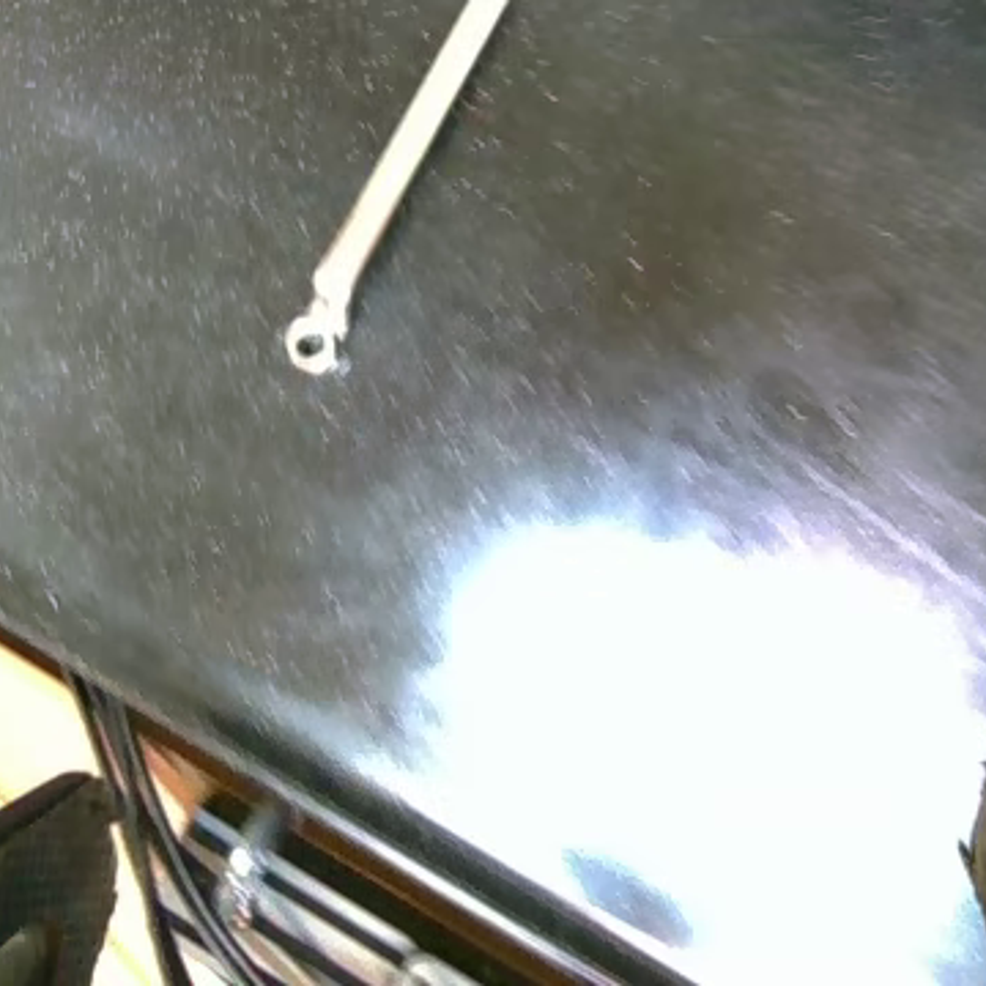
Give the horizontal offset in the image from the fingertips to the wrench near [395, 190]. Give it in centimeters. 5.1 to the left
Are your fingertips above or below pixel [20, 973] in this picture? above
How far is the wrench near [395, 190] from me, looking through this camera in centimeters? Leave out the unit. 30.2
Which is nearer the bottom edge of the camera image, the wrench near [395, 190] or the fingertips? the fingertips
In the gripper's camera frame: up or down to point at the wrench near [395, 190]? up
